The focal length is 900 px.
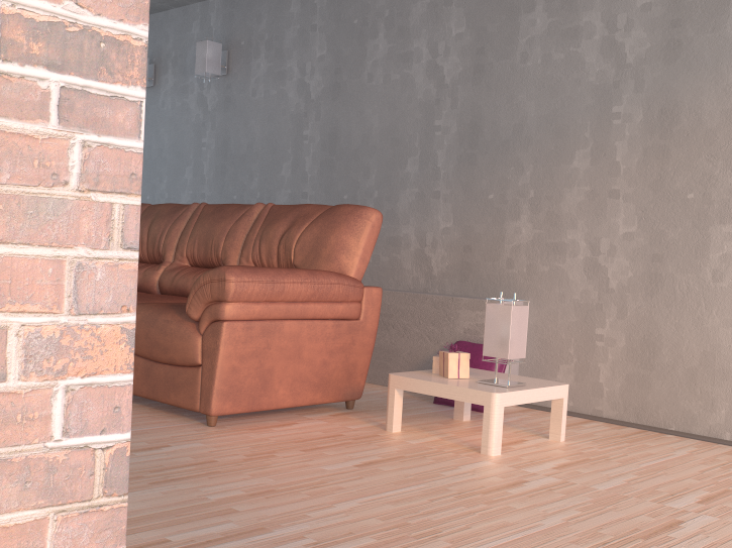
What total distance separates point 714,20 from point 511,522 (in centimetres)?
257

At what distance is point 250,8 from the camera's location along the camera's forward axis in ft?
20.0

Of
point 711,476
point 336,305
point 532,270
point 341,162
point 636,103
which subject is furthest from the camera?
point 341,162

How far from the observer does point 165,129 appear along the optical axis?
6.73 metres

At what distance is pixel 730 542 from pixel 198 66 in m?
4.80

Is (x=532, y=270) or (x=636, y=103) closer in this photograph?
(x=636, y=103)

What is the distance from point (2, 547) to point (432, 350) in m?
4.04

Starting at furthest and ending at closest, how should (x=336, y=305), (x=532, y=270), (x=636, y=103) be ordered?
(x=532, y=270), (x=636, y=103), (x=336, y=305)

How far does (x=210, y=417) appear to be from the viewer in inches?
140

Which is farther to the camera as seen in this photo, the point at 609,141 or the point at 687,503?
the point at 609,141

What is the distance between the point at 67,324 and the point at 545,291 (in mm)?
3876

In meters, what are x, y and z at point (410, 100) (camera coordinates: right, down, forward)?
(0.25, -0.98, 5.13)

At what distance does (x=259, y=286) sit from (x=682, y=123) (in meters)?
2.03

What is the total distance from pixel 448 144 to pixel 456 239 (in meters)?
0.52

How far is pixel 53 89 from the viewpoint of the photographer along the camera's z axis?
0.81 metres

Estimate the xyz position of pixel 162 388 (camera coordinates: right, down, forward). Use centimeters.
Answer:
(-87, 48, 375)

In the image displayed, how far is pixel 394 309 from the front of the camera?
4.95m

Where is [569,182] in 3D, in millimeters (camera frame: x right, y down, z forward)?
(994, -447, 4450)

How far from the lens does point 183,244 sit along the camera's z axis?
4815 mm

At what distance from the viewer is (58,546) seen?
2.75 feet

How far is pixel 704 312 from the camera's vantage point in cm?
400

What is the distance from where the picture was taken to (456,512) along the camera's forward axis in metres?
2.59

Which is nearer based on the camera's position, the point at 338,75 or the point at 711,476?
the point at 711,476
